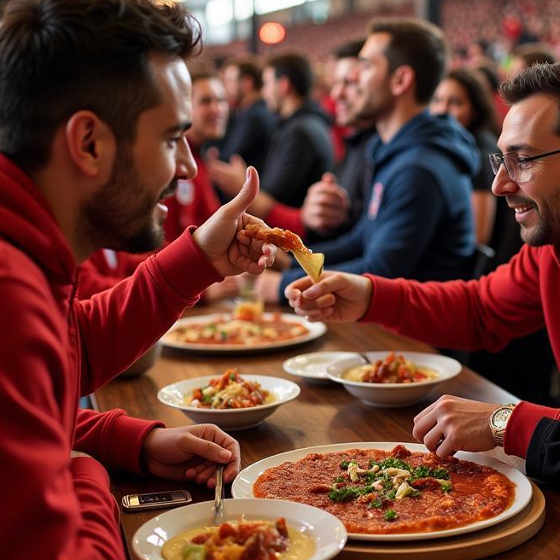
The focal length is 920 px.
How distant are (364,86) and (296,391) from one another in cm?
202

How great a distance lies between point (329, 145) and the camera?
5678 millimetres

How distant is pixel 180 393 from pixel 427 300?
772mm

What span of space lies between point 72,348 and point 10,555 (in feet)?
2.00

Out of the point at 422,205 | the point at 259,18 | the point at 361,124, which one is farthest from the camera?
the point at 259,18

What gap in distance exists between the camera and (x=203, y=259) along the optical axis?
1956 mm

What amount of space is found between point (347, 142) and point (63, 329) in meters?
3.74

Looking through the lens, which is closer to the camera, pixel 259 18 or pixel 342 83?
pixel 342 83

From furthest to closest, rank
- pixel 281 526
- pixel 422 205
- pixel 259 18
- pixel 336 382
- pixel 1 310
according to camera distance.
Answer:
pixel 259 18, pixel 422 205, pixel 336 382, pixel 281 526, pixel 1 310

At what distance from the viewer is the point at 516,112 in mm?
2175

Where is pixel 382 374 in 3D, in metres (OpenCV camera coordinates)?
(0.25, 0.23, 2.27)

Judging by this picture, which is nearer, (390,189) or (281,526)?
(281,526)

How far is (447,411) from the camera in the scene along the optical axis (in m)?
1.74

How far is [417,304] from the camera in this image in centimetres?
259

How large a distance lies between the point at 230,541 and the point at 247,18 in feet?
90.2

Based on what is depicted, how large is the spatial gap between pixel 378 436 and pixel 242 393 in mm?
337

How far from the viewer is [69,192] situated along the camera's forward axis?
1.41m

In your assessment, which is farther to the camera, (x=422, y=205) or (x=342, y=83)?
(x=342, y=83)

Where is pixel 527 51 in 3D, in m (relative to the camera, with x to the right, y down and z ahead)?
(1.61, -1.48, 5.92)

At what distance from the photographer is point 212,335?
2927mm

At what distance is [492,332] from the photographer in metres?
2.63

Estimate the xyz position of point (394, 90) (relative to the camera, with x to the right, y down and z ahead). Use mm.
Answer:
(482, -793, 3855)

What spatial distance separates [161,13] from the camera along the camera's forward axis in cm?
146
